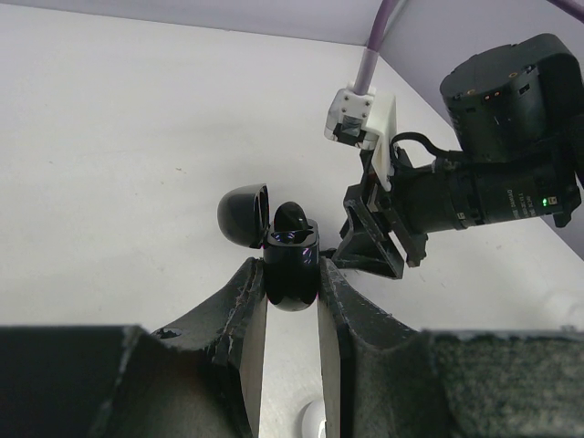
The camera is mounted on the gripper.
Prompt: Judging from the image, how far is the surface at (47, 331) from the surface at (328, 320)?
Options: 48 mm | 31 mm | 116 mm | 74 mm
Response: 74 mm

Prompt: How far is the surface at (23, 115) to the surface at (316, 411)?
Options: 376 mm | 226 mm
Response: 376 mm

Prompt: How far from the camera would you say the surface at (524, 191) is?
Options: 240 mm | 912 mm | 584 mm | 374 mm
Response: 240 mm

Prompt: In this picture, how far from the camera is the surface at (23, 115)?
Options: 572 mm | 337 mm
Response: 337 mm

